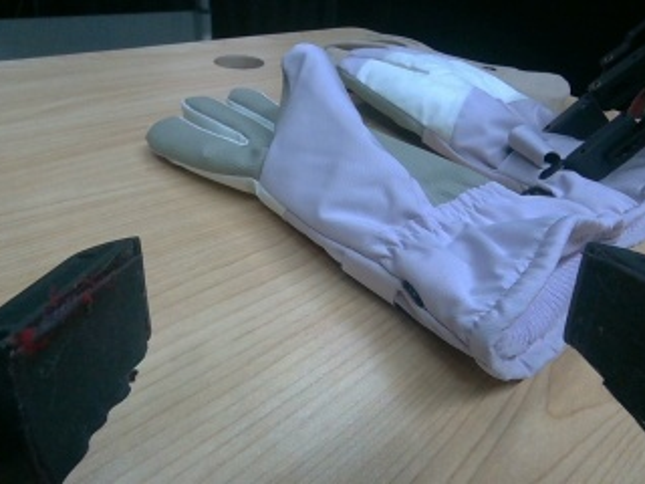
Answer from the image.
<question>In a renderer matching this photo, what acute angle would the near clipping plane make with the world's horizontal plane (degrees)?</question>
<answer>53</answer>
